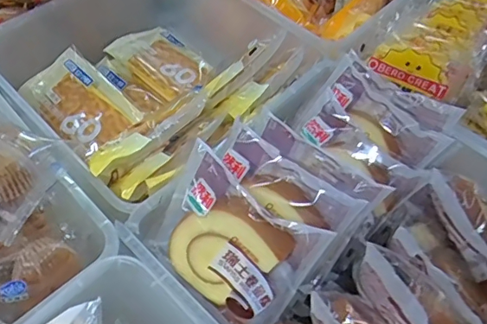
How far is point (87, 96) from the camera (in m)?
0.550
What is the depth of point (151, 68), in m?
0.604
